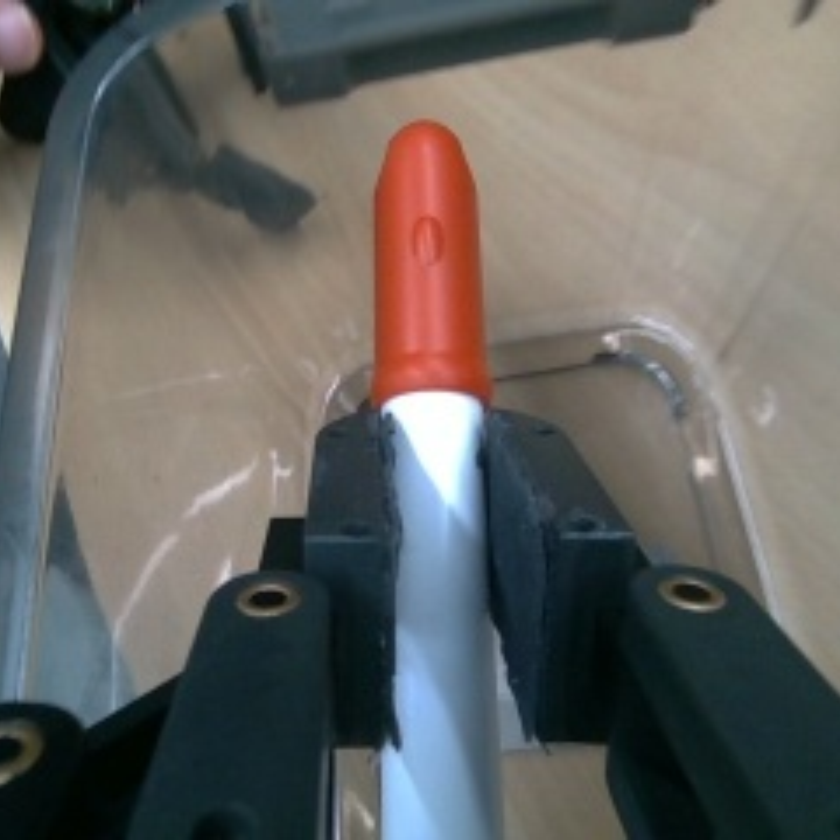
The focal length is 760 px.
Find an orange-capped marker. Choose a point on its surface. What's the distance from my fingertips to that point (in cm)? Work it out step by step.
Where the fingertips would meet: at (433, 464), depth ≈ 11.2 cm
Orange-capped marker: at (428, 271), depth ≈ 11.4 cm
Forward = object depth - fingertip depth = 11.4 - 11.2 = 0.2 cm
Right of the fingertips ≈ -0.1 cm
Down from the fingertips ≈ -2.9 cm
Distance = √(forward² + right² + down²) = √(0.2² + (-0.1)² + (-2.9)²) = 2.9 cm
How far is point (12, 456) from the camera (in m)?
0.116
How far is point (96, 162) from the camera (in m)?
0.141
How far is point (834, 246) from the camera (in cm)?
24.1
